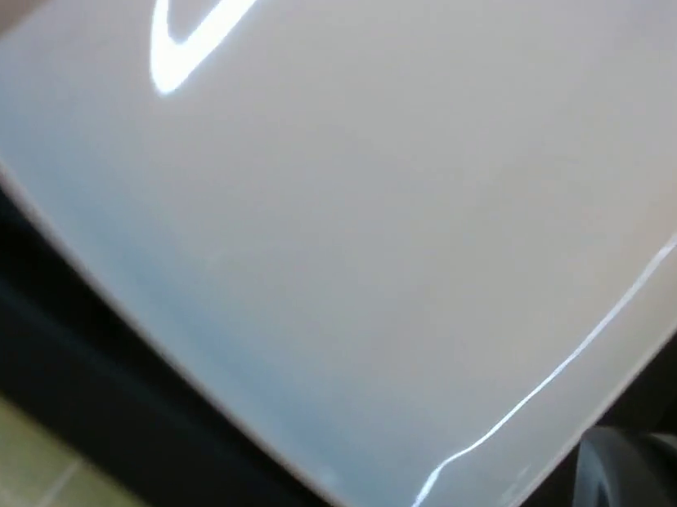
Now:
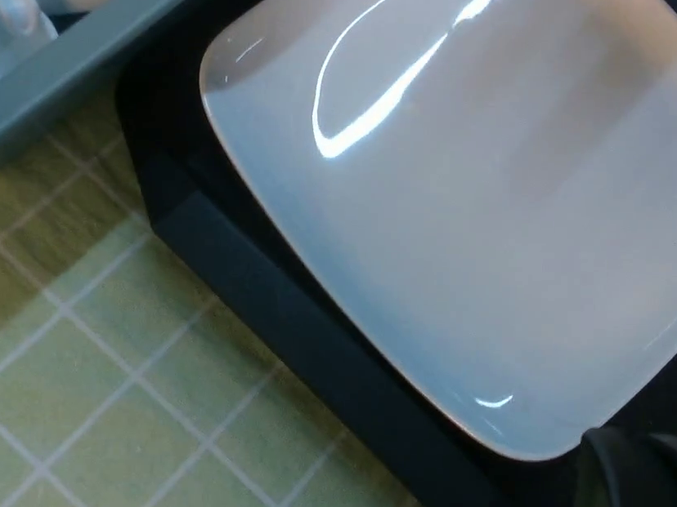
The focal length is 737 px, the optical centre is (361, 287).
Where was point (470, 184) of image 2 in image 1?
[371, 142]
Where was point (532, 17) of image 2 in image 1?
out of view
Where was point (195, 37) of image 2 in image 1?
out of view
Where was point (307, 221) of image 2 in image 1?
[142, 223]
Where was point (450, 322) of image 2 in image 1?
[346, 341]
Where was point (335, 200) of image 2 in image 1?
[179, 187]
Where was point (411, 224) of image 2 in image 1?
[290, 210]
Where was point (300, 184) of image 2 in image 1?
[126, 170]
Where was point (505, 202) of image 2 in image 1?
[420, 164]
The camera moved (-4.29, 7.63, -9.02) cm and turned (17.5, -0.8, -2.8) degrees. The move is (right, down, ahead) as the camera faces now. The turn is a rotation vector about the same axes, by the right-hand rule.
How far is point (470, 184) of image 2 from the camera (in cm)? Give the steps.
In image 1: (371, 142)
Lens distortion: small
Without the rotation = (371, 142) rotated by (-17.5, 0.8, 2.8) degrees = (383, 370)
Disparity in y = 370 - 184 = 186 px
Pixels from centre = 370 - 287 = 83 px
Depth = (focal length * move down - pixels from centre * move ahead) / disparity = (737 * 7.63 - 83 * (-9.02)) / 186 = (5623.31 - (-748.66)) / 186 = 6371.97 / 186 = 34.3 cm
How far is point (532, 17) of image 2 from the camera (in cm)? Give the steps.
In image 1: out of view, so can't triangulate
Depth by eye ~ 37.4 cm
